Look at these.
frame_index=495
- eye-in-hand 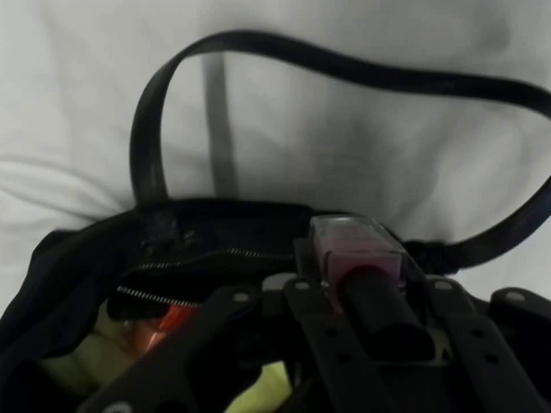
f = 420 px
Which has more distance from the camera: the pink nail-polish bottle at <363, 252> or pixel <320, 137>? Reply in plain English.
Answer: Of pixel <320, 137> and the pink nail-polish bottle at <363, 252>, the one sitting further away is pixel <320, 137>.
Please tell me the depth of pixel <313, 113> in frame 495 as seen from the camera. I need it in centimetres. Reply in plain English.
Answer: The image puts pixel <313, 113> in frame 495 at a depth of 27.8 cm.
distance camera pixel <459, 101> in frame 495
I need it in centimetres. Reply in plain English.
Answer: The distance between the lens and pixel <459, 101> in frame 495 is 26.6 cm.
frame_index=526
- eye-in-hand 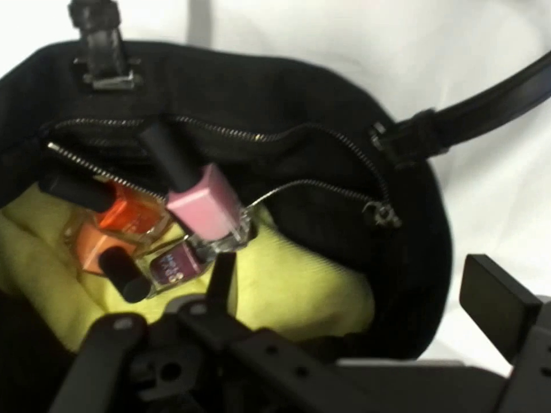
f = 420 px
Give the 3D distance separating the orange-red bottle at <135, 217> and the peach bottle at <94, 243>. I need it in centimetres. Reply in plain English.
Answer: From the orange-red bottle at <135, 217> to the peach bottle at <94, 243> it is 2.8 cm.
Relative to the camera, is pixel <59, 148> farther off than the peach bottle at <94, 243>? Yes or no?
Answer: no
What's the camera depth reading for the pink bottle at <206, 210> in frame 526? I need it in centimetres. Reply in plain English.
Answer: The pink bottle at <206, 210> in frame 526 has a depth from the camera of 22.3 cm.
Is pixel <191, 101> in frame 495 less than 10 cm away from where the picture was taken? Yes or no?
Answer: no
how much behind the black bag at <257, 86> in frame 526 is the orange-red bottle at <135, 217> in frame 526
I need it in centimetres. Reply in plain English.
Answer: The difference in camera distance, the orange-red bottle at <135, 217> in frame 526 minus the black bag at <257, 86> in frame 526, is 6.4 cm.
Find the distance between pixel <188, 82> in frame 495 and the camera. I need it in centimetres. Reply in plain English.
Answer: Pixel <188, 82> in frame 495 has a depth from the camera of 27.8 cm.
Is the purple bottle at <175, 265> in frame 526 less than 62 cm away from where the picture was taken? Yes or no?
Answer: yes
